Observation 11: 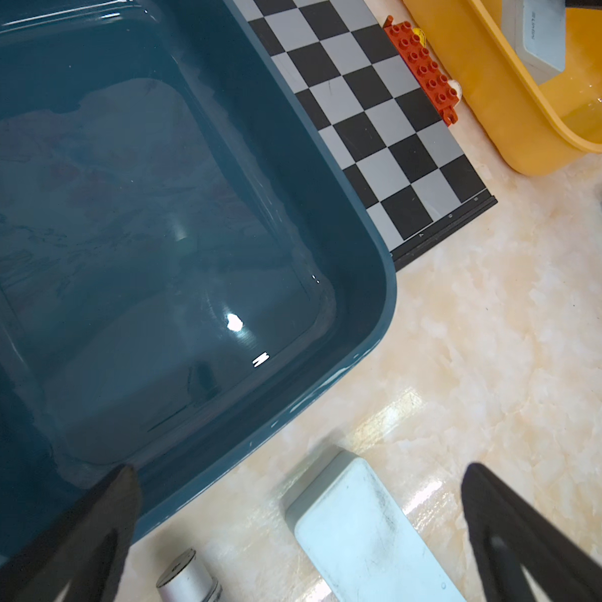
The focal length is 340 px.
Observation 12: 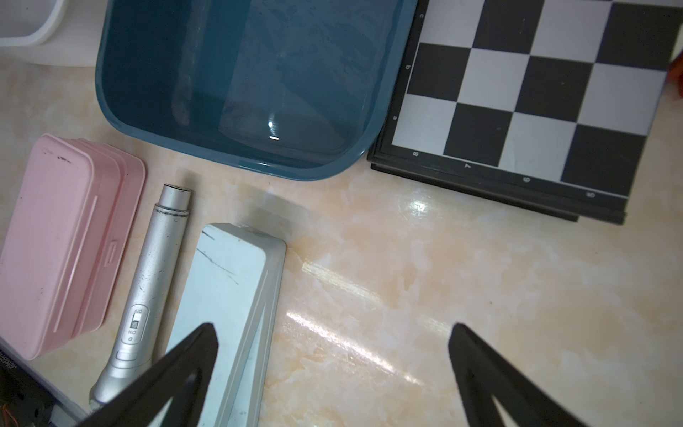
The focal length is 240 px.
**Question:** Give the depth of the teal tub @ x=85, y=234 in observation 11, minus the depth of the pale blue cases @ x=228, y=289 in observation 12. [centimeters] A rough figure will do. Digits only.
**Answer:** 4

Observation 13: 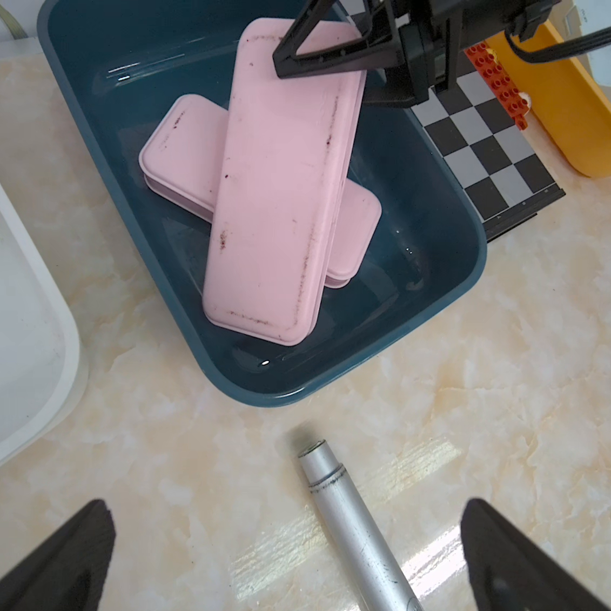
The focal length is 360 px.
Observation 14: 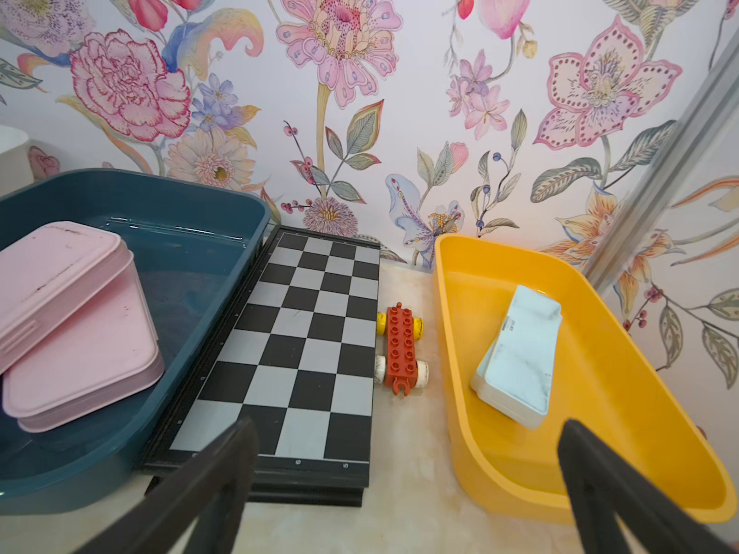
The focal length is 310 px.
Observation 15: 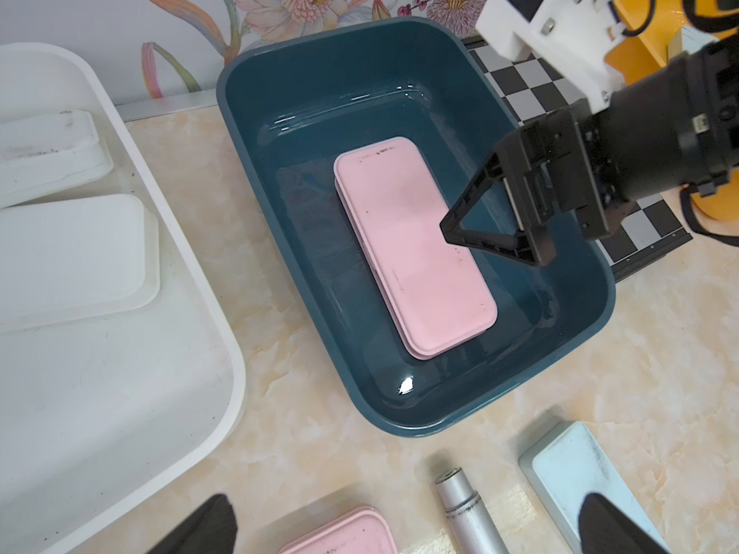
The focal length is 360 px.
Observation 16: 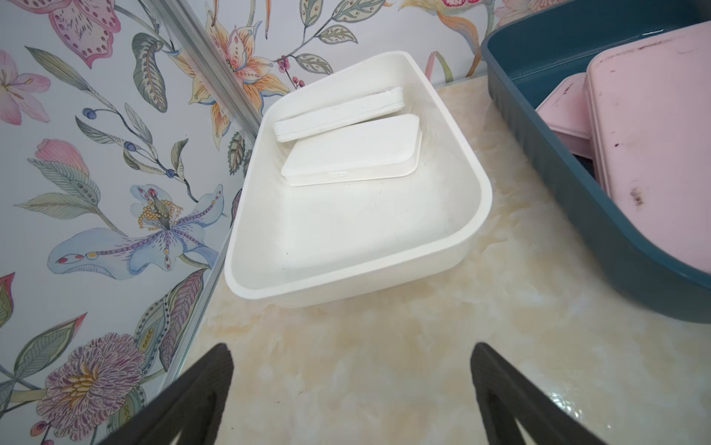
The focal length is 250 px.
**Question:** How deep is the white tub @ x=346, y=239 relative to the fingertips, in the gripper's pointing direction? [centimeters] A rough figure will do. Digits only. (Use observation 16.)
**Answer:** 19

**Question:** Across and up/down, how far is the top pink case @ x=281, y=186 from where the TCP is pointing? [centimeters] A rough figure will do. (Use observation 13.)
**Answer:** left 0, up 5

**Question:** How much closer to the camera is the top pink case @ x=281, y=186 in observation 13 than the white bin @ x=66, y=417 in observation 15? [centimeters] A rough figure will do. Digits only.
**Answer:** 4

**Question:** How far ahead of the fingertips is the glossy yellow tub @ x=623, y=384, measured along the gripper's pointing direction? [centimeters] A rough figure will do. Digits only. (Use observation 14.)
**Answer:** 22

